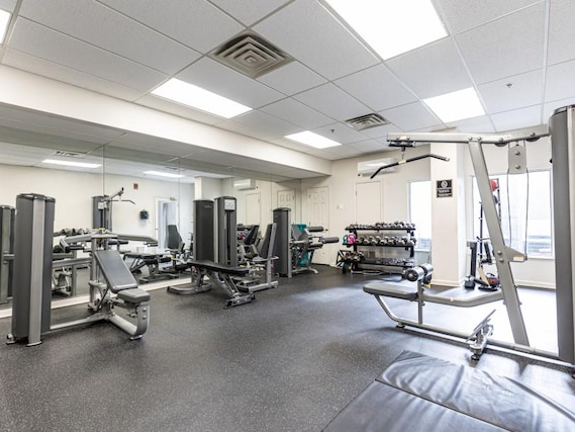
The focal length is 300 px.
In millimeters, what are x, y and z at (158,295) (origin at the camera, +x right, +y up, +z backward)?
(-2134, -1321, -4976)

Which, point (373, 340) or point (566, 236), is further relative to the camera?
point (373, 340)

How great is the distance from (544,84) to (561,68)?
415 millimetres

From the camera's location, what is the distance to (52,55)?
3.03 meters

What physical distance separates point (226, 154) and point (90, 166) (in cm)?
242

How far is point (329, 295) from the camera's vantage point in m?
4.80

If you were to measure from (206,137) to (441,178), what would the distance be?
168 inches

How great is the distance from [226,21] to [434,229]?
4.81 m

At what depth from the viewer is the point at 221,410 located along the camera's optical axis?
1869 mm

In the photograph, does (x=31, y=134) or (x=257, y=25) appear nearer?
(x=257, y=25)

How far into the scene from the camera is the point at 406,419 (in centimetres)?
163

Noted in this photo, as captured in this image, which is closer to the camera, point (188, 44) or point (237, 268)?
point (188, 44)

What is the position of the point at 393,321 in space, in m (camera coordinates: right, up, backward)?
(1.23, -1.22, -3.43)

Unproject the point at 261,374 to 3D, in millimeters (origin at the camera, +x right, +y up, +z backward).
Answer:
(-200, -1221, -2301)

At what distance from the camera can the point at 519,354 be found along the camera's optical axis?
2.53 meters

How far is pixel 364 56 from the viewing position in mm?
3048

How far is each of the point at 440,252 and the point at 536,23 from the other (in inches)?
150

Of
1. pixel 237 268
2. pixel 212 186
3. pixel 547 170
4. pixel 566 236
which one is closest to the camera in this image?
pixel 566 236

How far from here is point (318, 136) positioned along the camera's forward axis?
5880mm

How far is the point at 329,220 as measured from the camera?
828cm

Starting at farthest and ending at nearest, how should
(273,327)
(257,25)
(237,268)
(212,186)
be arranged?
(212,186) > (237,268) > (273,327) > (257,25)

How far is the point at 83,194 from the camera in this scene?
17.6ft

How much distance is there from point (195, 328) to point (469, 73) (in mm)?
4231
